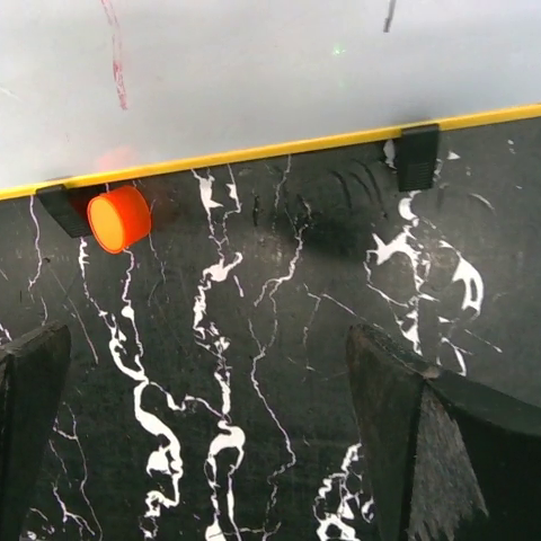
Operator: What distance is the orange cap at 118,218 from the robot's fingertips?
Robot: About 88 mm
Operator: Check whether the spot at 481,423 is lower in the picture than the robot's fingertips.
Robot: Yes
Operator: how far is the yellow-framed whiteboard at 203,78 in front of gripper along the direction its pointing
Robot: About 62 mm
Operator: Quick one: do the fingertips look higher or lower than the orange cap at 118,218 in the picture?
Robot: Lower
